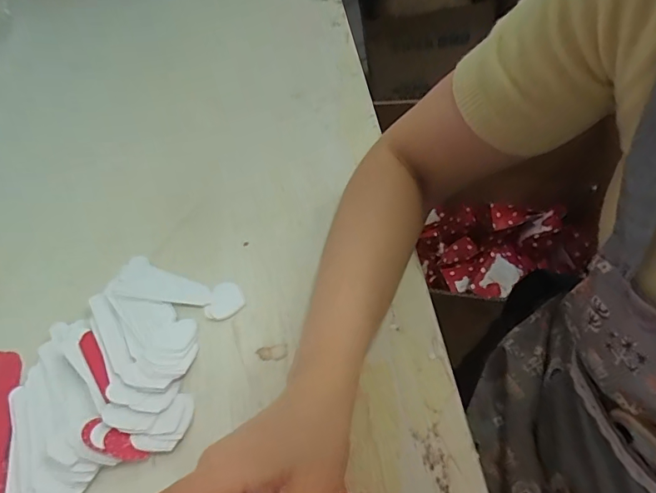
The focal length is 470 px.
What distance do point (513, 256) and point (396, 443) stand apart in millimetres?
857

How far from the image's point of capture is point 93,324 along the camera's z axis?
1.322ft

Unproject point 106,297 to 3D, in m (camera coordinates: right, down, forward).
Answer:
(-0.201, 0.046, 0.423)

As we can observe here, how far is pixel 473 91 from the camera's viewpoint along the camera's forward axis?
30.0 cm

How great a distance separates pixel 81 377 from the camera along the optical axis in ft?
1.217

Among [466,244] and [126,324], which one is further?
[466,244]

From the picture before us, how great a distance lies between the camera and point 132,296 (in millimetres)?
422

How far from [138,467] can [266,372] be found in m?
0.110

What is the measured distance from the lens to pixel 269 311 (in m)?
0.397

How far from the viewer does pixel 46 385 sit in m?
0.378

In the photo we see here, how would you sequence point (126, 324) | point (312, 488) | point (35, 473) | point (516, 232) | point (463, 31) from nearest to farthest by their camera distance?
point (312, 488)
point (35, 473)
point (126, 324)
point (516, 232)
point (463, 31)

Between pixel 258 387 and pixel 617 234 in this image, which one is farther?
pixel 258 387

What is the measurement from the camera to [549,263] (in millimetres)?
1071

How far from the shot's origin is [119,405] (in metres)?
0.351

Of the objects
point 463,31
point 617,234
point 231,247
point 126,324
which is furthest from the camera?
point 463,31

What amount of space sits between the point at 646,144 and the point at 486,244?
0.906 m

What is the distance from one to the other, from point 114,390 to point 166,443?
0.204ft

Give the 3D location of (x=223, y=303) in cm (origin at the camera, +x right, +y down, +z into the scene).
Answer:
(-9.1, 5.0, 40.6)

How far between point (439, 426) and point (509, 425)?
125 mm

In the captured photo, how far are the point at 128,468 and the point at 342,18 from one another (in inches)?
23.24

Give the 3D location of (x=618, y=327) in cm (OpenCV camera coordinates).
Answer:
(17.9, 5.0, 28.8)

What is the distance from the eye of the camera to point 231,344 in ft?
1.260

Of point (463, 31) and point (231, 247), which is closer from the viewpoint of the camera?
point (231, 247)
